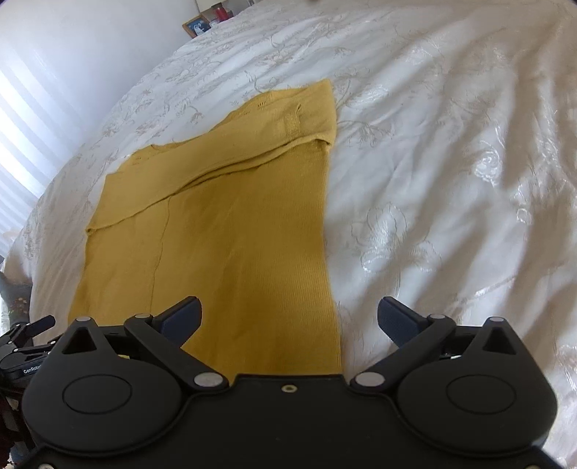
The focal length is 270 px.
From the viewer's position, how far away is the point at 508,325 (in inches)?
2.69

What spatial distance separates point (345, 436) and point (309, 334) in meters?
0.147

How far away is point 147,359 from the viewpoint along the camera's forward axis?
0.070 meters

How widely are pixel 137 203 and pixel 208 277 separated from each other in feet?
0.714

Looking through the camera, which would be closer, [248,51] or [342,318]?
[342,318]

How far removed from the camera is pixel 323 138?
0.281m

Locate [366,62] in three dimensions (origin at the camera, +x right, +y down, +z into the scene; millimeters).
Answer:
(124, -274, 362)

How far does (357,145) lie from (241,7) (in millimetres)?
1749

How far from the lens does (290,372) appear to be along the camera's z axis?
6.81 inches

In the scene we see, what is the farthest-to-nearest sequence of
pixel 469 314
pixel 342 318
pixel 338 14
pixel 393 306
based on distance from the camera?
pixel 338 14 > pixel 342 318 > pixel 469 314 > pixel 393 306

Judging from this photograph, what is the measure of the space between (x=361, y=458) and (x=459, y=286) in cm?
16.2

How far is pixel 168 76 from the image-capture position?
0.675 metres

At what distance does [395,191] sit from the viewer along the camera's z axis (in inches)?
8.94

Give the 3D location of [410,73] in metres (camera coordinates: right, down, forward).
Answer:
(0.171, -0.227, 0.309)

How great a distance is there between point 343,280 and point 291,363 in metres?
0.072

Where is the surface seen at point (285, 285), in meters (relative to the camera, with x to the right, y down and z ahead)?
(-0.002, 0.039, 0.210)

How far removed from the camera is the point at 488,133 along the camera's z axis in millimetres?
211

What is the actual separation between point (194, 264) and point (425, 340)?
22.7cm

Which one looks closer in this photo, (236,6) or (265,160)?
(265,160)

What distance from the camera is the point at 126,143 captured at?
0.527 meters

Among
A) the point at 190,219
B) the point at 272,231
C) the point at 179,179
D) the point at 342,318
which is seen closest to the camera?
the point at 342,318

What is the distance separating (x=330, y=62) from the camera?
39.2 cm

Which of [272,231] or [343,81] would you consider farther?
[343,81]
